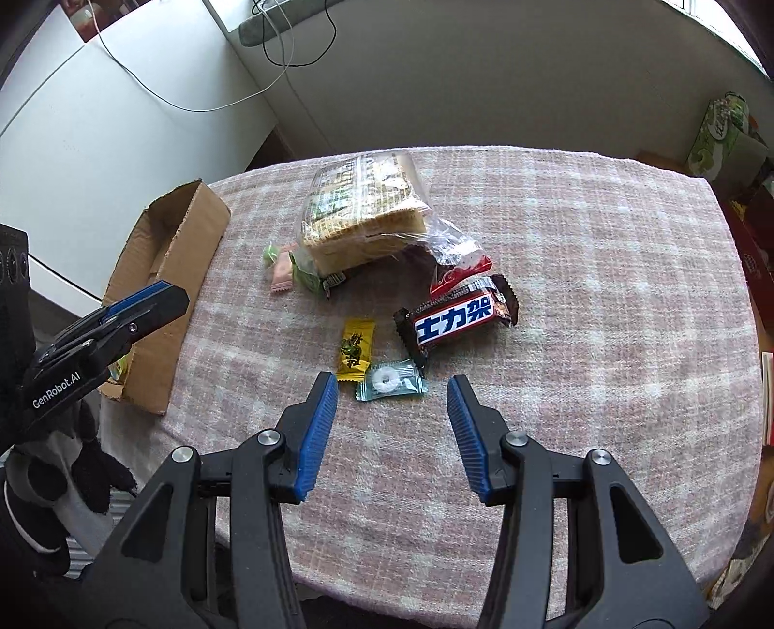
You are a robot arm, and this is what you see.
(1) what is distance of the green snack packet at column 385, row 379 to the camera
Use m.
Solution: 0.190 m
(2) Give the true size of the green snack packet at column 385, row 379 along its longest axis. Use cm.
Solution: 4.2 cm
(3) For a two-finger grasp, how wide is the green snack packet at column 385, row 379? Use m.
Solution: 0.022 m
